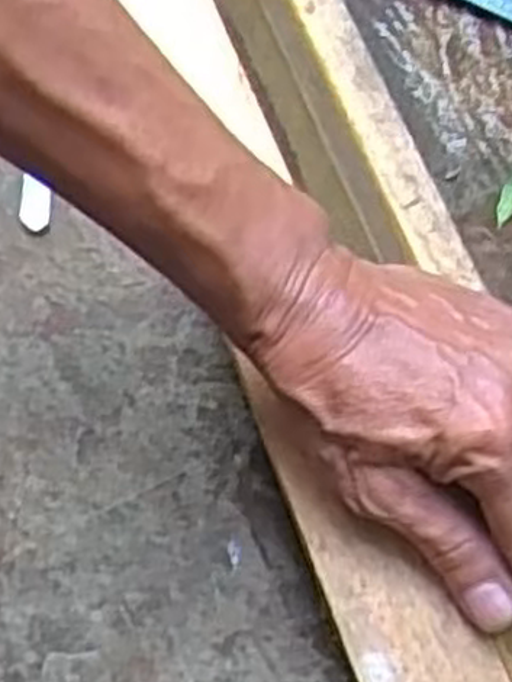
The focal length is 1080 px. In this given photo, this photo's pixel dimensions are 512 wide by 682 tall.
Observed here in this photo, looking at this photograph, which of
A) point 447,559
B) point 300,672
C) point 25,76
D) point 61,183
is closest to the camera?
point 25,76

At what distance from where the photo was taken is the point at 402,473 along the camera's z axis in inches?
14.12

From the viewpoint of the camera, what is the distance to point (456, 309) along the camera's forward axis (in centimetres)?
36.8

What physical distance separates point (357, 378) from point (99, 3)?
14.0 centimetres

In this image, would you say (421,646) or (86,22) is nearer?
(86,22)

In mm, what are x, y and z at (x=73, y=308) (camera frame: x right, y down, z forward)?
(-79, -14, 473)

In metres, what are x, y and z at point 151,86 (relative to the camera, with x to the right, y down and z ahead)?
(-0.031, -0.075, 0.316)

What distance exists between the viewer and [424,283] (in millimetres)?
383

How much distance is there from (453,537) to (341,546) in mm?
45

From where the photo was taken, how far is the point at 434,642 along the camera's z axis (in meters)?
0.382

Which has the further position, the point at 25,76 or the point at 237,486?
the point at 237,486

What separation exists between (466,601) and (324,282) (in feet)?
0.388

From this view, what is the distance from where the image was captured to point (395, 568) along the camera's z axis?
39.0 cm

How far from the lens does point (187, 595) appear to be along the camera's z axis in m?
0.428

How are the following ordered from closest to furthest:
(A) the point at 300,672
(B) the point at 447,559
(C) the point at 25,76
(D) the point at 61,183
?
(C) the point at 25,76 → (D) the point at 61,183 → (B) the point at 447,559 → (A) the point at 300,672

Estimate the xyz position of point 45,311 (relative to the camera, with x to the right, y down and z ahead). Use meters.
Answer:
(-0.091, -0.013, 0.474)

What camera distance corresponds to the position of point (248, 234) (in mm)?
342

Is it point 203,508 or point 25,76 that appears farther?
point 203,508

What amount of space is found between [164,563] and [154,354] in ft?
0.283

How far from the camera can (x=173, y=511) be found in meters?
0.441

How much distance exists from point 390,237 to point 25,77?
0.177m

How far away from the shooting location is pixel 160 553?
1.426ft

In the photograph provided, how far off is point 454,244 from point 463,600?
14.0 centimetres
